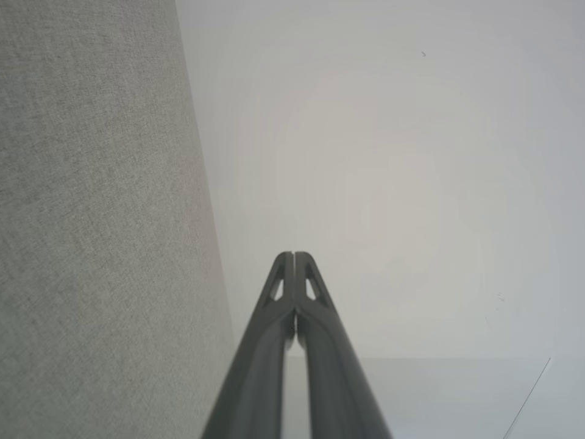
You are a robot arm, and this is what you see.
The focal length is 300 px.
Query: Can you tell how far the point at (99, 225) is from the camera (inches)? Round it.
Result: The point at (99, 225) sits 8 inches from the camera.
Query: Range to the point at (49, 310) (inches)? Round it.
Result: Along the camera's viewing axis, the point at (49, 310) is 6 inches out.
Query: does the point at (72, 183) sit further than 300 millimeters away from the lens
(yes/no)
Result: No.
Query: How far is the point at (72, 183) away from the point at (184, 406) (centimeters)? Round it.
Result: A string stretched from the point at (72, 183) to the point at (184, 406) would measure 26 centimeters.
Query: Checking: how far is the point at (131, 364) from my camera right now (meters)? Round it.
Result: Along the camera's viewing axis, the point at (131, 364) is 0.23 meters out.
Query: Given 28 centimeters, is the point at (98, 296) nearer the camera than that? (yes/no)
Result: Yes.
